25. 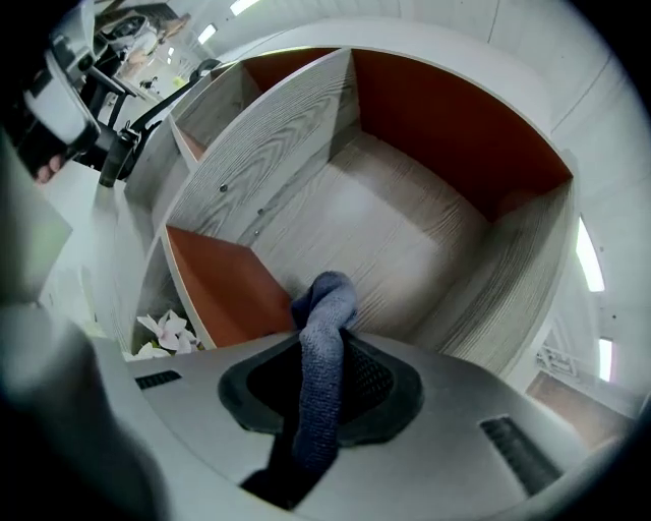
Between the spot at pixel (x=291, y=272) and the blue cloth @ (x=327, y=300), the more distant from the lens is the spot at pixel (x=291, y=272).
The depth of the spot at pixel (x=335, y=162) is 22 cm.
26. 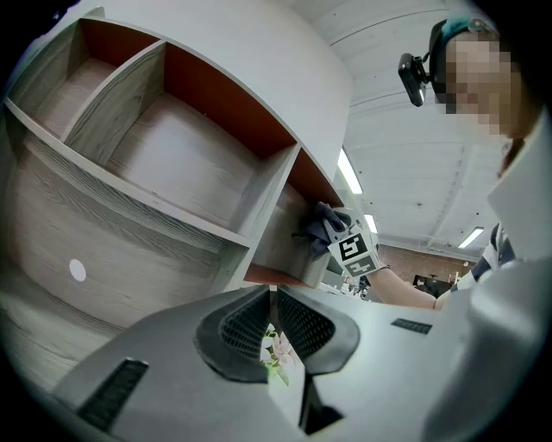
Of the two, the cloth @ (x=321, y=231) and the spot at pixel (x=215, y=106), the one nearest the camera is the spot at pixel (x=215, y=106).
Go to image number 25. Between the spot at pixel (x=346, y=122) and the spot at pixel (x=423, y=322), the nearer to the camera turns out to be the spot at pixel (x=423, y=322).
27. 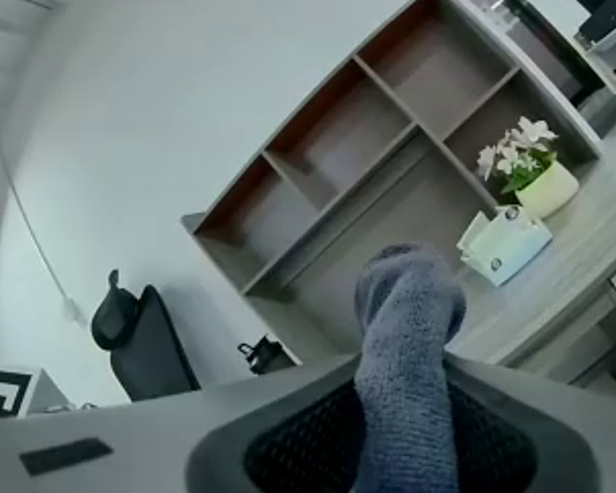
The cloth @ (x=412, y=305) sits 10 cm from the camera.
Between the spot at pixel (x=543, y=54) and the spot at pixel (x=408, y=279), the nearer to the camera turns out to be the spot at pixel (x=408, y=279).
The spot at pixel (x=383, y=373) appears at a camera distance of 9 cm.
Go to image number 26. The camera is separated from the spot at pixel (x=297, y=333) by 8 cm.
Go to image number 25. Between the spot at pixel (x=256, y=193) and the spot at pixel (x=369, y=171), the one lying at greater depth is the spot at pixel (x=369, y=171).
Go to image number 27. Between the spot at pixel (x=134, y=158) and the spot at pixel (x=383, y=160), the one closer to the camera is the spot at pixel (x=383, y=160).
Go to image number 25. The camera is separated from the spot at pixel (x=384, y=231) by 19 cm.
